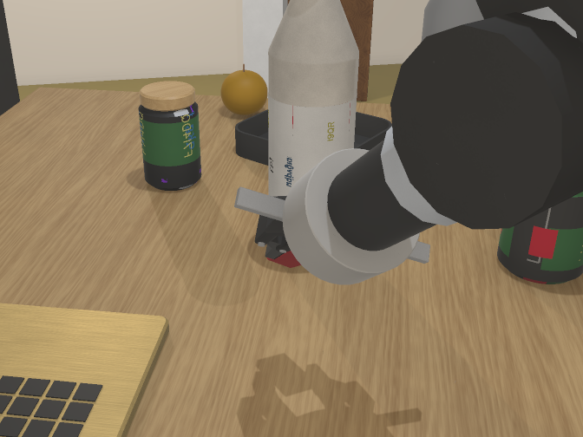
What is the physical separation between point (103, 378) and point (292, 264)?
0.507 ft

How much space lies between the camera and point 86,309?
1.953 feet

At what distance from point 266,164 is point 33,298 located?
0.338 m

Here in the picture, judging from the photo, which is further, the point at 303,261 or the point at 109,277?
the point at 109,277

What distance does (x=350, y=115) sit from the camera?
61.4cm

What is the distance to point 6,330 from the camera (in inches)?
21.62

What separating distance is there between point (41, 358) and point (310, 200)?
252 millimetres

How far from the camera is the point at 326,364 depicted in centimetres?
54.0

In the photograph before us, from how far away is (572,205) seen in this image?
0.597 metres

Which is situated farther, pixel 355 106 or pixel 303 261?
pixel 355 106

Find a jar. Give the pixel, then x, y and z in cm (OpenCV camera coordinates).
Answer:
(170, 135), at (-12.7, -8.7, 75.6)

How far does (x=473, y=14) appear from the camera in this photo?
708 millimetres

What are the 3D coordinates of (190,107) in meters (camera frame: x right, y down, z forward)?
(-0.106, -0.116, 0.761)

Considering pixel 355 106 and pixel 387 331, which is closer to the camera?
pixel 387 331

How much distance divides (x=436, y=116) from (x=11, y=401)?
35.7cm

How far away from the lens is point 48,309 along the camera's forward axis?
57.4cm

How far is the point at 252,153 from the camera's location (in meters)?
0.862

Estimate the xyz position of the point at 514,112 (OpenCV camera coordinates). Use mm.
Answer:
(76, -36, 251)
